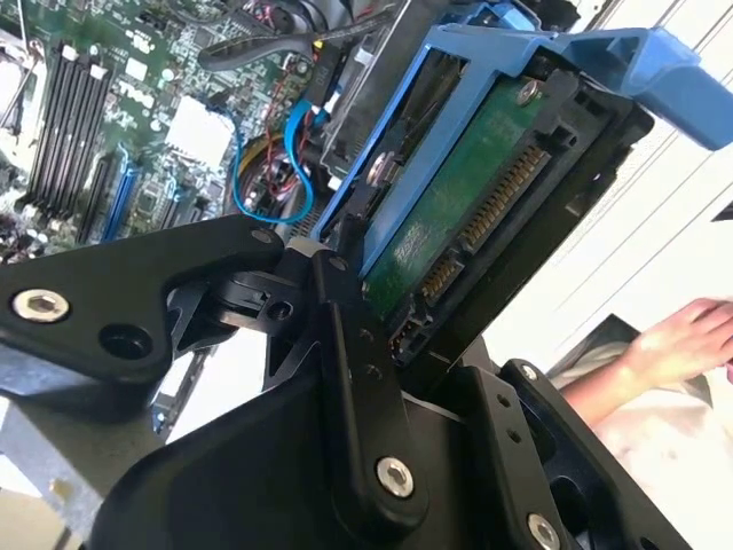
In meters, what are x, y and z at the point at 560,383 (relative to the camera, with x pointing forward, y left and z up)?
(0.755, -0.327, -0.184)

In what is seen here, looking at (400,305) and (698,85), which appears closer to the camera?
(698,85)

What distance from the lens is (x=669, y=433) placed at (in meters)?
0.700

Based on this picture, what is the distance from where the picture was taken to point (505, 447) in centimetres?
8.5

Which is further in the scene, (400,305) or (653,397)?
(653,397)

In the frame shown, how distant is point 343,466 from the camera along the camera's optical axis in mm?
65

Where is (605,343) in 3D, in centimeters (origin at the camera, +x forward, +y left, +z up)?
(71.4, -38.0, -11.1)

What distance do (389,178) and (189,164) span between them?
280mm

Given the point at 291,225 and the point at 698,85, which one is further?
the point at 291,225

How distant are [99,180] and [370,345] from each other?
0.382 m

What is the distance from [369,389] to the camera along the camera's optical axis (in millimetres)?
78

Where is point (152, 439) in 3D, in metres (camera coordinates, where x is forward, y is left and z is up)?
(0.067, 0.032, -0.025)

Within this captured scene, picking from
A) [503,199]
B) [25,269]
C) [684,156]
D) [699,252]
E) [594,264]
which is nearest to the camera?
[25,269]

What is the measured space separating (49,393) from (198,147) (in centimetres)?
34.1

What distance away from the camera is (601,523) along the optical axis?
8.8cm

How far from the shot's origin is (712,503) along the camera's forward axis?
667 millimetres

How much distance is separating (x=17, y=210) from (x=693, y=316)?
0.779 metres

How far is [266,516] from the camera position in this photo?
0.059m

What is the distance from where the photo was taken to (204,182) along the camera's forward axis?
0.388m

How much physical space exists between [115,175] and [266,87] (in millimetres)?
153

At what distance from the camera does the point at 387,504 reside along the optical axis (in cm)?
6.1

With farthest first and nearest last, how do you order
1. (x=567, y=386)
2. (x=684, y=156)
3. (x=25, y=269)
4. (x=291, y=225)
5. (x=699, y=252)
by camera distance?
(x=567, y=386)
(x=699, y=252)
(x=684, y=156)
(x=291, y=225)
(x=25, y=269)

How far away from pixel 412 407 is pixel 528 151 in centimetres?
5.7
